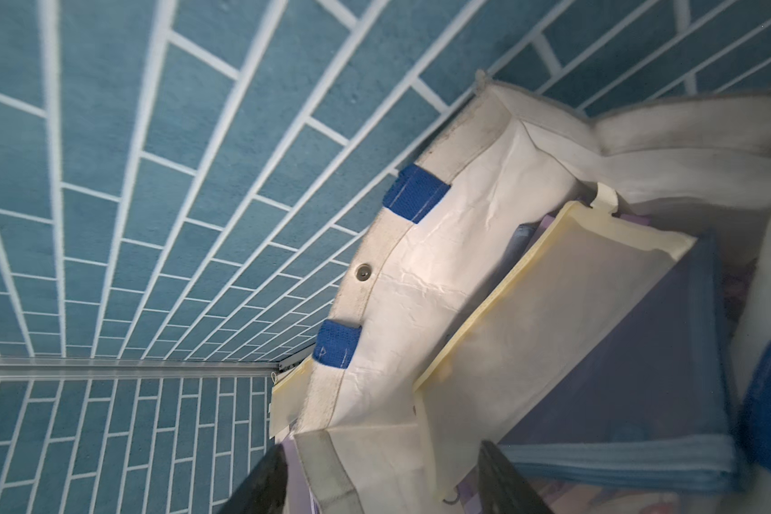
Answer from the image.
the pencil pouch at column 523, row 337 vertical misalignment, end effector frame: 5.5 cm down
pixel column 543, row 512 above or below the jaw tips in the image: below
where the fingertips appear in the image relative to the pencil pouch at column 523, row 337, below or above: below
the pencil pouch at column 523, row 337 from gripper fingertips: 18.3 cm
